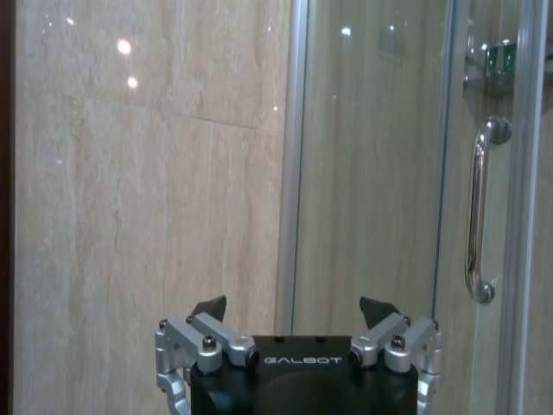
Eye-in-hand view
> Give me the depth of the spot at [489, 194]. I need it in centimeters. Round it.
The camera is 30 cm from the spot at [489, 194].
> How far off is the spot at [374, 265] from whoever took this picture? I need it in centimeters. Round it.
44 cm or so.
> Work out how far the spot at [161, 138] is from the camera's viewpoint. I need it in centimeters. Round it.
Roughly 56 cm from the viewpoint.
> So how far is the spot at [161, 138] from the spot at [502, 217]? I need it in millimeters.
Looks like 551 mm.
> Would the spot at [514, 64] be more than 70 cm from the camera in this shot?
no
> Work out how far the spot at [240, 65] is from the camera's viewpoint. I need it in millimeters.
Somewhere near 617 mm.
